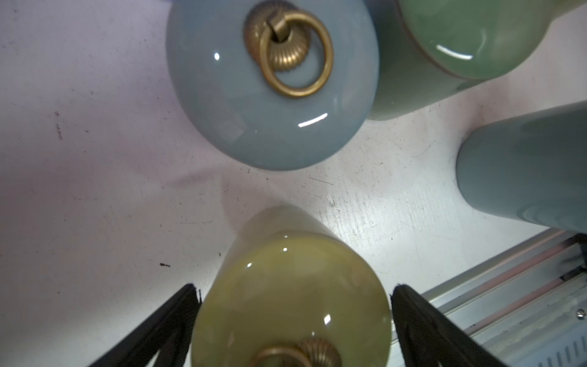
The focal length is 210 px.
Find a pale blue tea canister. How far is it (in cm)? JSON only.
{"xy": [274, 66], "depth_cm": 6.5}
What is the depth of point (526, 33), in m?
0.09
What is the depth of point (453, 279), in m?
0.18
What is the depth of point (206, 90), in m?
0.07
